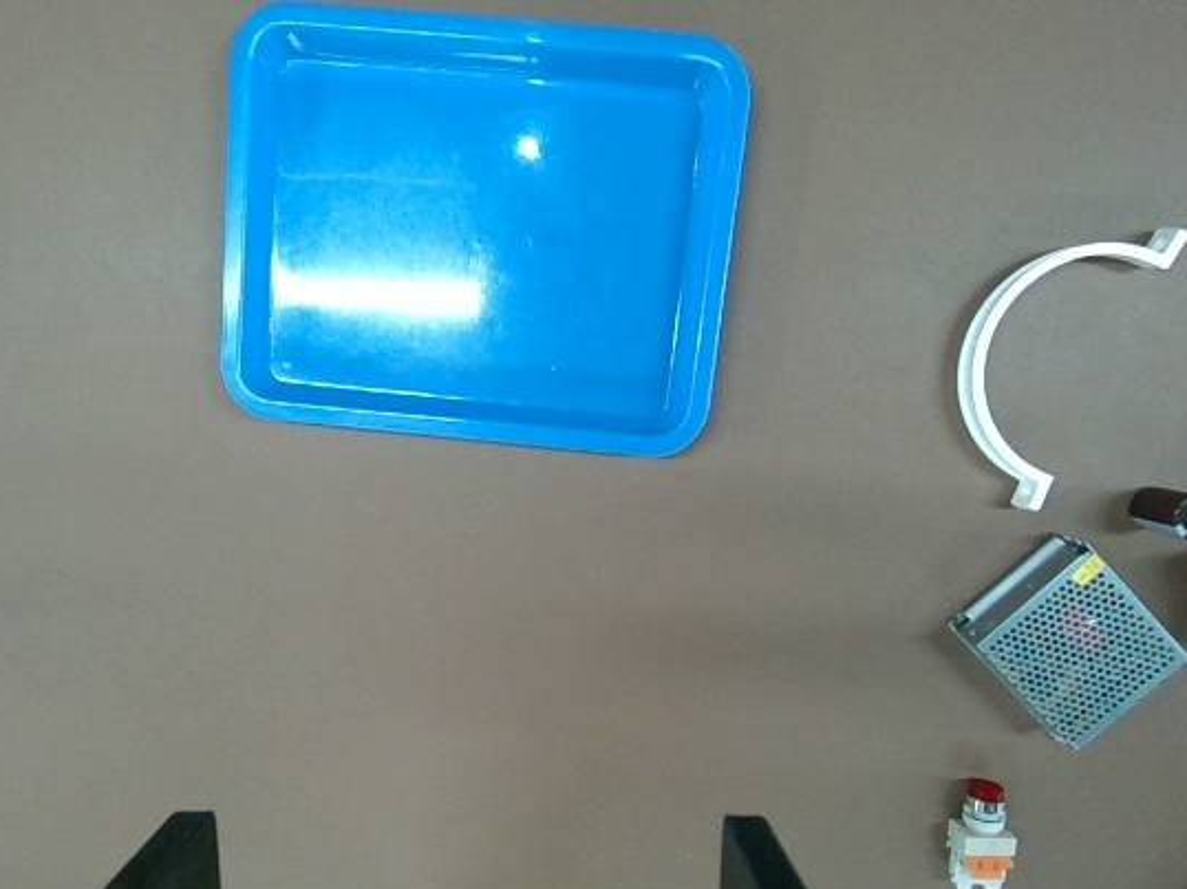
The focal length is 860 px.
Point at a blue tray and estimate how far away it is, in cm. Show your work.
Pixel: (484, 208)
Edge pixels: (229, 205), (729, 251)
Size in pixels = √((729 − 229)² + (251 − 205)²) = 502 px
Actual size ≈ 33.3 cm
Distance from the camera = focal length × actual size / size in pixels = 860 × 33.3 / 502 = 57.0 cm
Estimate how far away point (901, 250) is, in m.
0.574
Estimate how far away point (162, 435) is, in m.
0.620
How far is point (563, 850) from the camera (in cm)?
66.7
